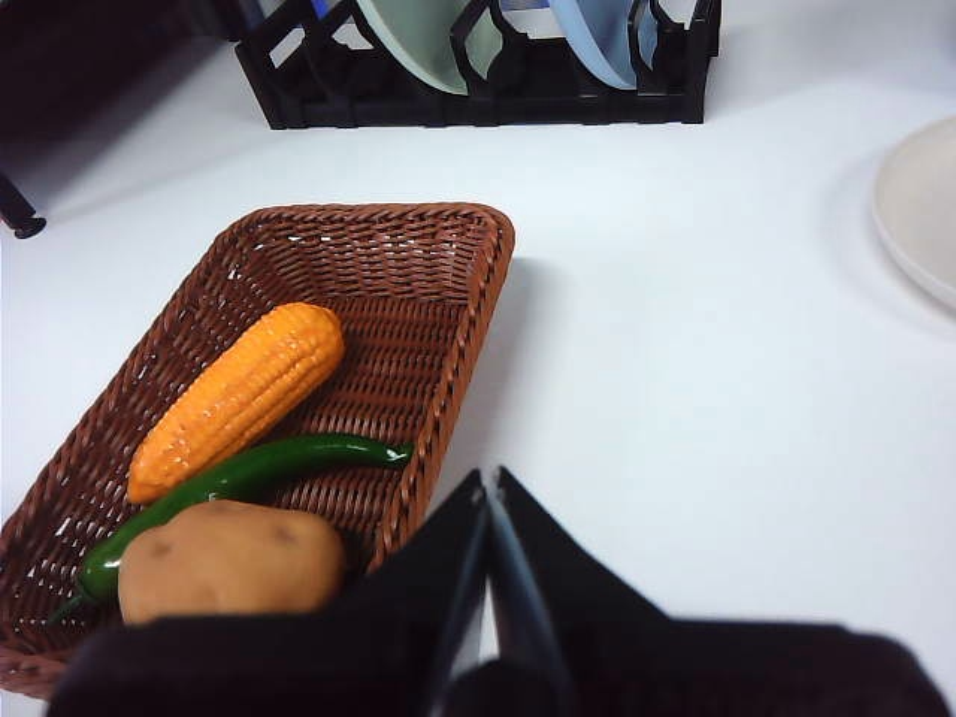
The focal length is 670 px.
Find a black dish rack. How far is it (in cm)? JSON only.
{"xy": [330, 82], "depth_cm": 63.3}
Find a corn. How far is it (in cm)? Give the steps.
Location: (293, 347)
Endpoints: (127, 495), (332, 314)
Apparent size = sqrt((332 - 127)^2 + (495 - 314)^2) = 273 px
True size ≈ 13.8 cm
Distance = focal length * true size / apparent size = 670 * 13.8 / 273 = 33.9 cm
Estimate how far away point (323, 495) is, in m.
0.348
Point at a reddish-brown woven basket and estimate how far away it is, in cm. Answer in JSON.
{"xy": [410, 275], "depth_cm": 43.0}
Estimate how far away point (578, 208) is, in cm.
49.0
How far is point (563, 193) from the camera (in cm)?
50.5
